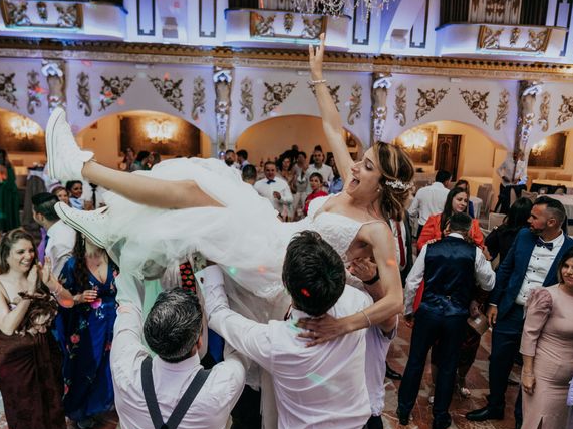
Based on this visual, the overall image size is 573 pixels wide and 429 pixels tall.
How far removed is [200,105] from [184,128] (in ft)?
15.5

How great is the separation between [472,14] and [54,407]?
10840mm

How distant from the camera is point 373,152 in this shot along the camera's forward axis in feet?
6.39

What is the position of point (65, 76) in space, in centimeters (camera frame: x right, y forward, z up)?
(-434, 976, 271)

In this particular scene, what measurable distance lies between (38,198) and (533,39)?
10206mm

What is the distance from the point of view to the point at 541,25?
34.1 feet

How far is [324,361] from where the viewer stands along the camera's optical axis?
1.52m

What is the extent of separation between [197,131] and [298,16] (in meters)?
6.19

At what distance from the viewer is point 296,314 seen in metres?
1.51

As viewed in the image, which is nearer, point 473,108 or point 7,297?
point 7,297

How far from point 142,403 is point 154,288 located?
392mm

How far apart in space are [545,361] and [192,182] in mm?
2335

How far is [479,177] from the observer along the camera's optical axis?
47.3 feet

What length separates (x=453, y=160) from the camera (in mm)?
14831

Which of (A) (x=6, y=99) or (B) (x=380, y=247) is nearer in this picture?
(B) (x=380, y=247)

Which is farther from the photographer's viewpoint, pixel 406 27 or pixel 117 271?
pixel 406 27

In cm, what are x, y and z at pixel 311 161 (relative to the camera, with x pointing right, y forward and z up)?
(45, 890, 95)

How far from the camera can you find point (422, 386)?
4018mm

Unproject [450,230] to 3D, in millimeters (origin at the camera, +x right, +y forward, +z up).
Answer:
(1145, 3450, -109)

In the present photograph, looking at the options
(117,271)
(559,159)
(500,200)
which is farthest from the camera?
(559,159)

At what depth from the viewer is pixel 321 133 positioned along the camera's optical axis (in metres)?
14.8

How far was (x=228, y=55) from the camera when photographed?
9951 mm

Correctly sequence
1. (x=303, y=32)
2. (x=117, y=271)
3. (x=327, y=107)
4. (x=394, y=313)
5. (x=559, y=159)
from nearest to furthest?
(x=394, y=313) < (x=327, y=107) < (x=117, y=271) < (x=303, y=32) < (x=559, y=159)
